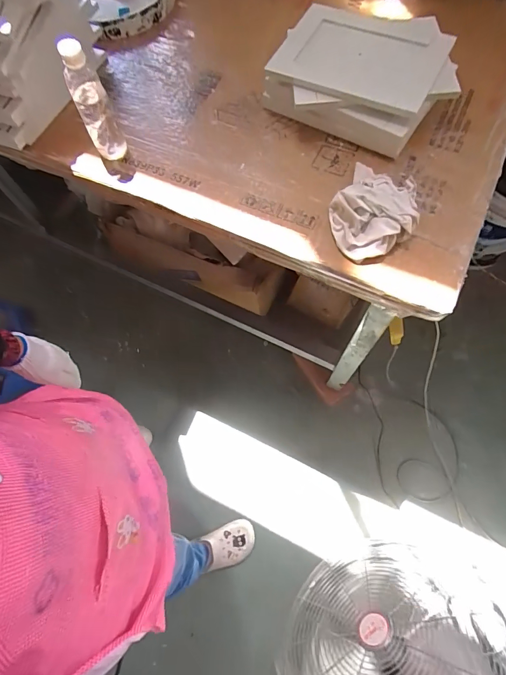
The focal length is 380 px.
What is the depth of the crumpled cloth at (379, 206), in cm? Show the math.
Endpoints: (358, 161), (358, 264)
True span ≈ 16.6 cm
Apparent span = 264 − 161 = 103 px
Distance from the camera = focal length × true span ÷ apparent span = 380 × 16.6 ÷ 103 = 61.2 cm
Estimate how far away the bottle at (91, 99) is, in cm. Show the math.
Endpoints: (62, 38), (120, 160)
True span ≈ 21.8 cm
Apparent span = √((120 − 62)² + (160 − 38)²) = 135 px
Distance from the camera = focal length × true span ÷ apparent span = 380 × 21.8 ÷ 135 = 61.4 cm
